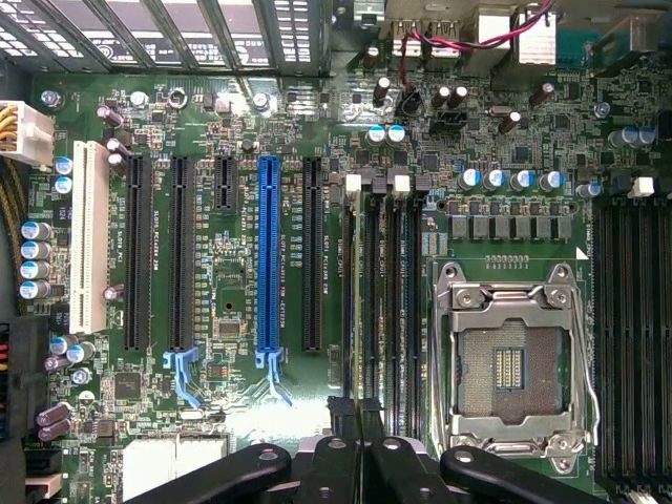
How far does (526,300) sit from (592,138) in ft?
0.30

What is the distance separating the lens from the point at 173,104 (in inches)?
7.86

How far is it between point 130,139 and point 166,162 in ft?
0.07

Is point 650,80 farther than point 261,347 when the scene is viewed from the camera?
Yes

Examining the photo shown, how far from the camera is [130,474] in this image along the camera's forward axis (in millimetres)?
185

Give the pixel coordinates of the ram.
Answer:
(358, 285)

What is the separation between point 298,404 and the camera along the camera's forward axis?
0.647 feet

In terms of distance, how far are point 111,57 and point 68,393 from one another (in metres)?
0.16

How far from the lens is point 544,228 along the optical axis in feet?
0.66

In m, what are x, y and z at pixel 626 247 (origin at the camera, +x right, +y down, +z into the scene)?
(0.145, -0.005, 0.203)

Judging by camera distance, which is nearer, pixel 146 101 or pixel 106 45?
pixel 106 45

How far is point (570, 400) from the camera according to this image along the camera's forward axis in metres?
0.20

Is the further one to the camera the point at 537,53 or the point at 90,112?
the point at 90,112

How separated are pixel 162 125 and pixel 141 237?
0.06 metres

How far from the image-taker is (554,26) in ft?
0.58

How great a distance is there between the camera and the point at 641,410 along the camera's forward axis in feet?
0.66

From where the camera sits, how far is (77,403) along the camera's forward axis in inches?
7.61

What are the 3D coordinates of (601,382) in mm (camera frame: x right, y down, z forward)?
(131, 62, 201)
